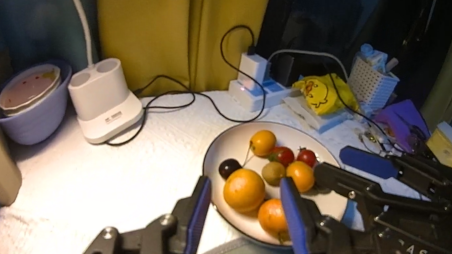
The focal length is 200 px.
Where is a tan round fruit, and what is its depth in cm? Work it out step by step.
Location: (244, 187)
Edge pixels: (232, 207), (257, 173)
Apparent size = sqrt((257 - 232)**2 + (207 - 173)**2) = 42 px
Actual size ~ 4.1 cm
Distance = focal length * actual size / apparent size = 200 * 4.1 / 42 = 19.5 cm
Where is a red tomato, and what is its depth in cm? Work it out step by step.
Location: (282, 155)
Edge pixels: (272, 151), (294, 160)
Apparent size = sqrt((294 - 272)**2 + (160 - 151)**2) = 24 px
Actual size ~ 2.9 cm
Distance = focal length * actual size / apparent size = 200 * 2.9 / 24 = 24.2 cm
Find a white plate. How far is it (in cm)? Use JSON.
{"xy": [231, 144], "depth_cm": 25.4}
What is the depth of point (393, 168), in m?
0.136
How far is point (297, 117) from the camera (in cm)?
35.8
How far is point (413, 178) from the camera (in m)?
0.123
